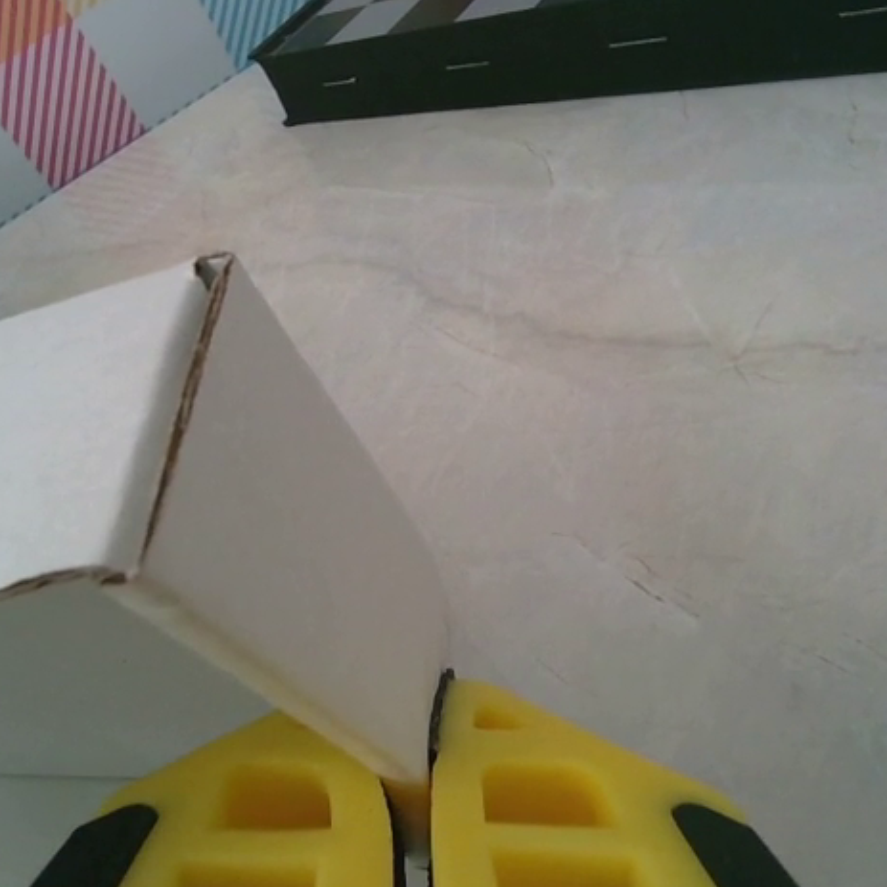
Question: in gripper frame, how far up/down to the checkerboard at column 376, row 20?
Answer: up 9.7cm

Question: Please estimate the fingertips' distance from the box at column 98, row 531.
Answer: roughly 5.6cm

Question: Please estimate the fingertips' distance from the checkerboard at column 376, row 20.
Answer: roughly 36.5cm

